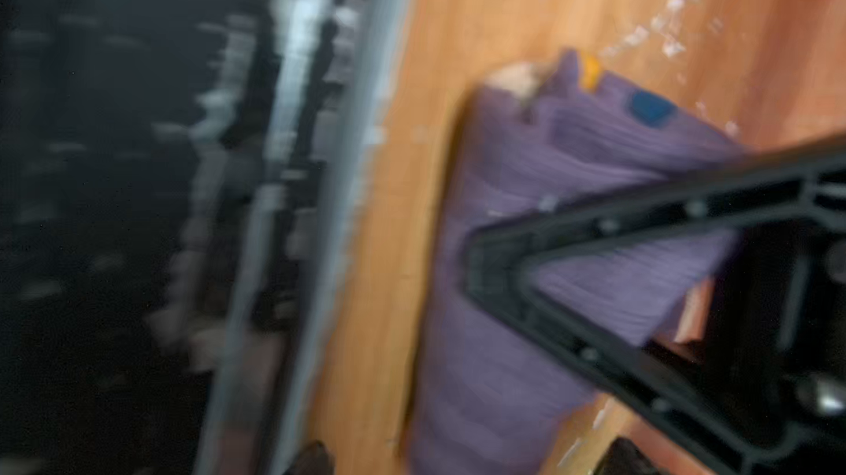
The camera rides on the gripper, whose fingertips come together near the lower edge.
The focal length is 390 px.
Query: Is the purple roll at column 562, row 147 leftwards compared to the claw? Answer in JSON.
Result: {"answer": false}
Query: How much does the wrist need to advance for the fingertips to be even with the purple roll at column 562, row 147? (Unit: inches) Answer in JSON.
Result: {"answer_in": 0.7}
